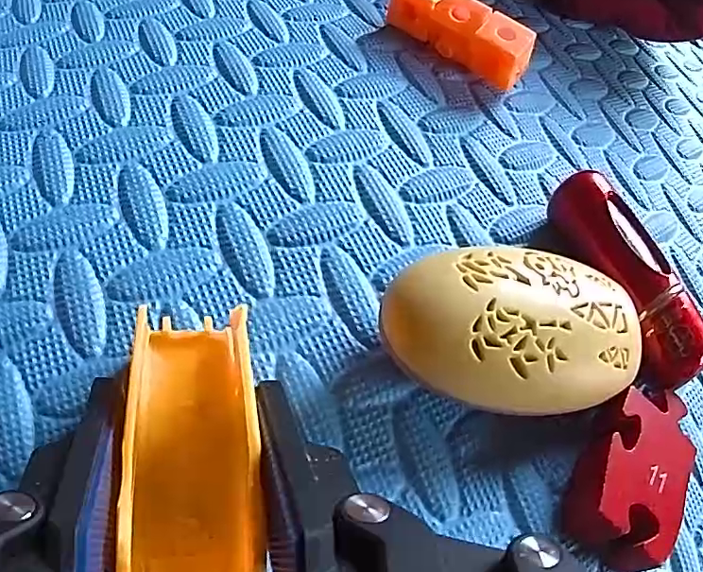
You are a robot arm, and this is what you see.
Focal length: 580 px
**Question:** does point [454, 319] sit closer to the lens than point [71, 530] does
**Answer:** No

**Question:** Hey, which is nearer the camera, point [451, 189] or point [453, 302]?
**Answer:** Point [453, 302]

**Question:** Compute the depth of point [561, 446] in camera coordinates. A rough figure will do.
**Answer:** 150 millimetres

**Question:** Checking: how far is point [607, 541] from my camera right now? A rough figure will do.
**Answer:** 131 millimetres

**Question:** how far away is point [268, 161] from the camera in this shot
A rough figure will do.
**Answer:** 174 millimetres

